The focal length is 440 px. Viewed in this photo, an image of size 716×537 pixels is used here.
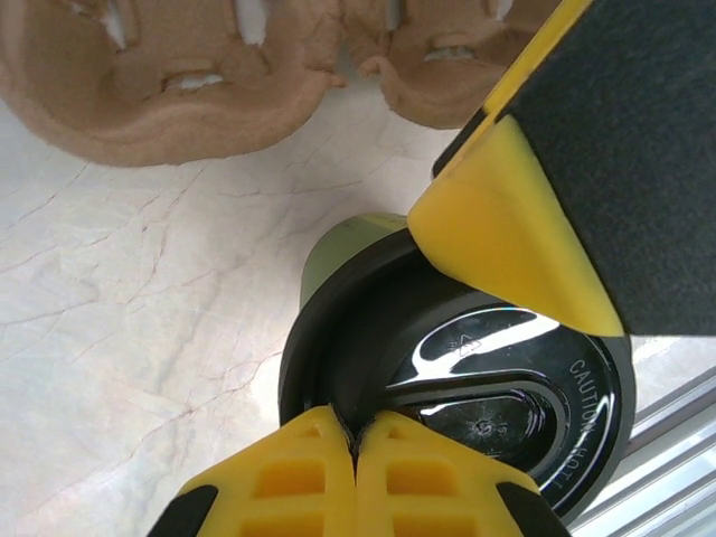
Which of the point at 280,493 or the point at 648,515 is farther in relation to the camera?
the point at 648,515

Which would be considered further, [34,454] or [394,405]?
[34,454]

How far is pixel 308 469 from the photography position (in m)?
0.071

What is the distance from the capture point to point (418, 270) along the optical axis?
8.8 cm

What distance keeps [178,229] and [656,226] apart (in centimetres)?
17.4

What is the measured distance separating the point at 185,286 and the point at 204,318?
1.7 centimetres

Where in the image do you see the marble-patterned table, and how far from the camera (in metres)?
(134, 291), 0.189 metres

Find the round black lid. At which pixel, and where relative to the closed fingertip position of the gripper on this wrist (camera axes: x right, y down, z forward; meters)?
(481, 380), offset (0.026, -0.013, -0.004)

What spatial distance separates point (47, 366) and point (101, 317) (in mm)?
33

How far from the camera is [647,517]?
29.4 cm

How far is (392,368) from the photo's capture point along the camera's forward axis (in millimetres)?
81

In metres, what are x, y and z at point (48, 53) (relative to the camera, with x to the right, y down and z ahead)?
(-0.093, -0.067, 0.134)

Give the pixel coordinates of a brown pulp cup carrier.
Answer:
(168, 90)

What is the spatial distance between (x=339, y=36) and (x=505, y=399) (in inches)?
4.59

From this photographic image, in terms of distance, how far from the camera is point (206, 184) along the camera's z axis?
0.183m

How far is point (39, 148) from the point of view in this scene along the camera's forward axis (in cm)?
16.7

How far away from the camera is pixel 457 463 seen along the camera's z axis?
69 millimetres

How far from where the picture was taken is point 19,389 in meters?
0.190

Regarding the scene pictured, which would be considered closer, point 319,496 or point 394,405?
point 319,496

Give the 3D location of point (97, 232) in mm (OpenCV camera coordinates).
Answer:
(-104, -16, 180)
